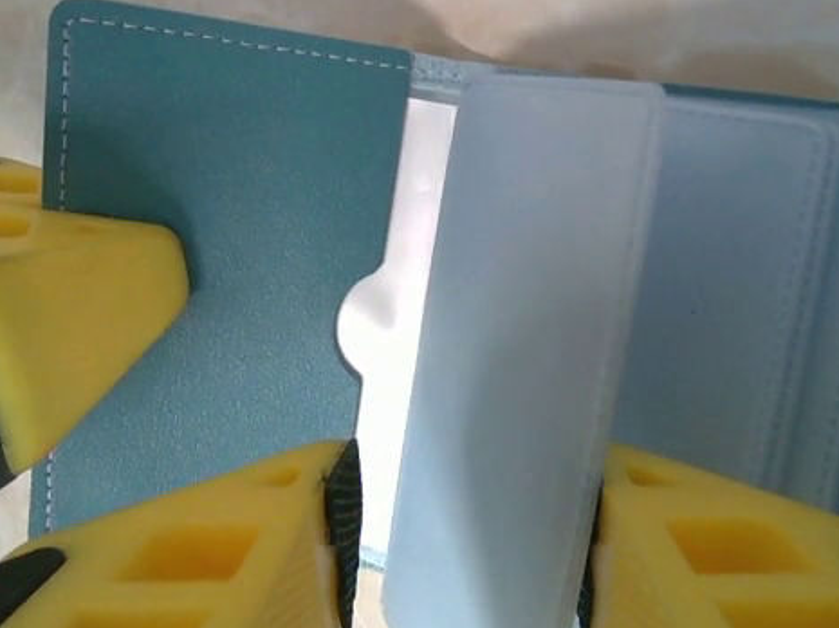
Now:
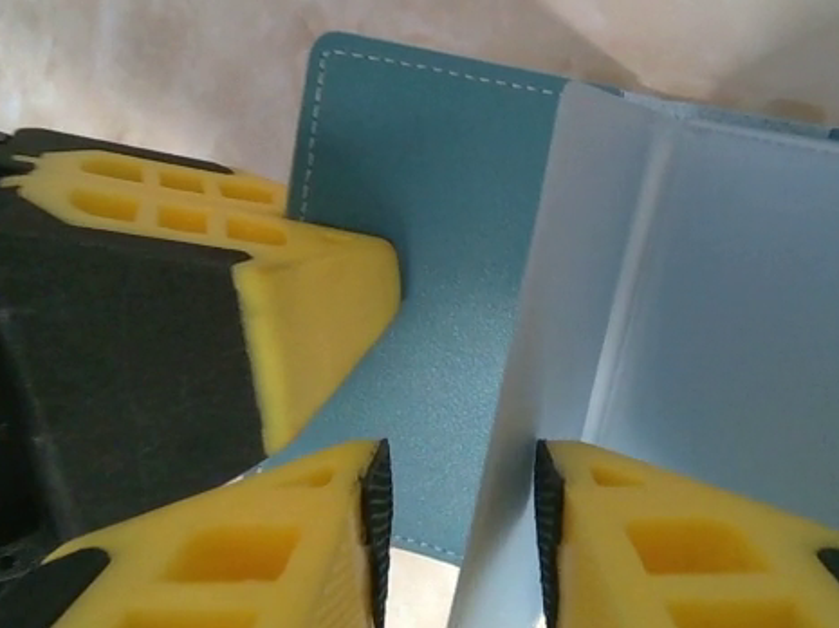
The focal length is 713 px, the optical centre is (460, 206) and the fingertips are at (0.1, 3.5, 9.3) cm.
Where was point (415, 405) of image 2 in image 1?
[222, 401]
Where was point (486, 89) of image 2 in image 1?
[278, 58]
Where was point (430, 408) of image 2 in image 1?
[239, 403]
